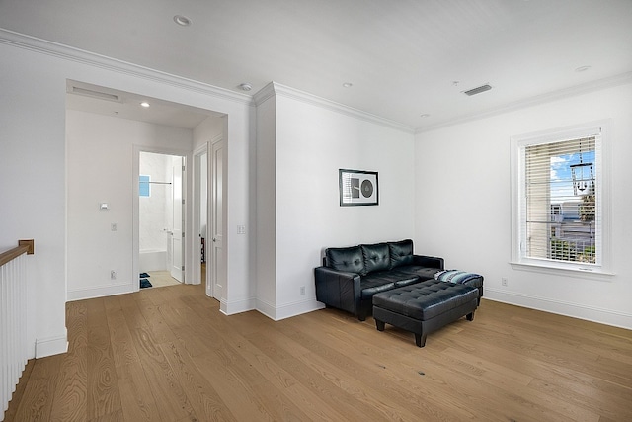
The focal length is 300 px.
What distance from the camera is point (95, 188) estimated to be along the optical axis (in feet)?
15.4

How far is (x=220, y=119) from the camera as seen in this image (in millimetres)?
4406

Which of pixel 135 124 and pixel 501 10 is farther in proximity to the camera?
pixel 135 124

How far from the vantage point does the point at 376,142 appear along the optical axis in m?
4.92

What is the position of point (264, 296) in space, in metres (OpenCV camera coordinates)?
(-0.67, 1.11, 3.88)

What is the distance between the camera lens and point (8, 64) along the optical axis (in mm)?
2586

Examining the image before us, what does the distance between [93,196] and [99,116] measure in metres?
1.26

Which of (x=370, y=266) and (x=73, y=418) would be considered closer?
(x=73, y=418)

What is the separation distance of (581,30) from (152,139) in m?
5.74

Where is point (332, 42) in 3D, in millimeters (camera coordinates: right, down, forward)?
(147, -1526, 2707)

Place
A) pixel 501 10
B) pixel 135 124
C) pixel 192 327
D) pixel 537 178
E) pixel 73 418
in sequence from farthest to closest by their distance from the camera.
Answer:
pixel 135 124 → pixel 537 178 → pixel 192 327 → pixel 501 10 → pixel 73 418

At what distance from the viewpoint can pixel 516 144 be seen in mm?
4254

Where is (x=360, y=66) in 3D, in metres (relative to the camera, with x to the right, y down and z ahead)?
(0.48, -1.53, 3.19)

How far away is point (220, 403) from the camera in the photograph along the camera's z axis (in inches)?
81.5

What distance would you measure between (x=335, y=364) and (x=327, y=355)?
6.9 inches

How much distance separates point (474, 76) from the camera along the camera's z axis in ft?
11.2

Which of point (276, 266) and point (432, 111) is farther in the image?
point (432, 111)

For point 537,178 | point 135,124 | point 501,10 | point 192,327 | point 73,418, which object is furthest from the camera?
point 135,124

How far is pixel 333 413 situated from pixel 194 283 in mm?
4249

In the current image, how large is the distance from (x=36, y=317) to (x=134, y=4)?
275cm

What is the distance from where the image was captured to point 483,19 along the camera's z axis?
2.40 metres

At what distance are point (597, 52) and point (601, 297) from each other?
2709mm

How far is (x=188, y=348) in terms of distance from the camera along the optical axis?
2.90 m
